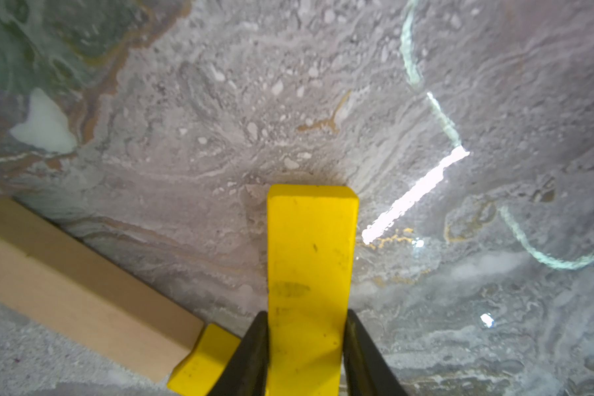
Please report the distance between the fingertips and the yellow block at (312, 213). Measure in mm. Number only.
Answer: 51
